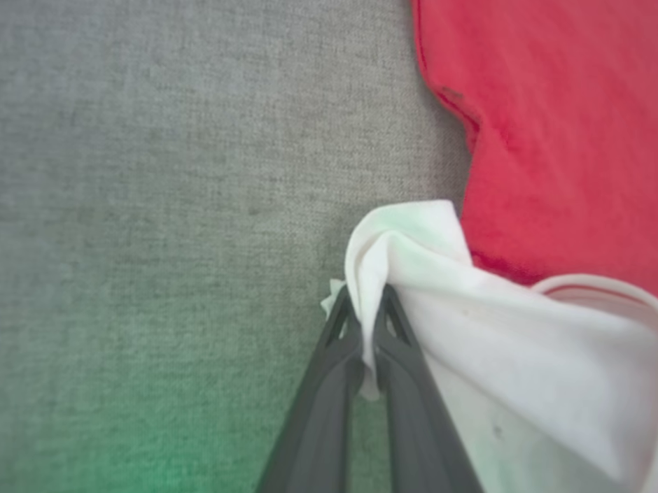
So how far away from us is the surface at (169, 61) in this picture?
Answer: From the lens, the surface at (169, 61) is about 9.6 cm away.
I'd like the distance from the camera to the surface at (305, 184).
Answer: The camera depth at the surface at (305, 184) is 9.5 cm.
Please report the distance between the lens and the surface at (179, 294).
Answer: Relative to the camera, the surface at (179, 294) sits at a depth of 8.7 cm.
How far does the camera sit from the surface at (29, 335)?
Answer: The surface at (29, 335) is at a depth of 8.2 cm.
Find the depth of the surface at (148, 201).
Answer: By my estimate, the surface at (148, 201) is 8.9 cm from the camera.
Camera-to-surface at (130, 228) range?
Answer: Measured from the camera, the surface at (130, 228) is 8.8 cm away.
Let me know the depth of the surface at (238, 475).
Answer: Looking through the camera, the surface at (238, 475) is about 8.6 cm away.
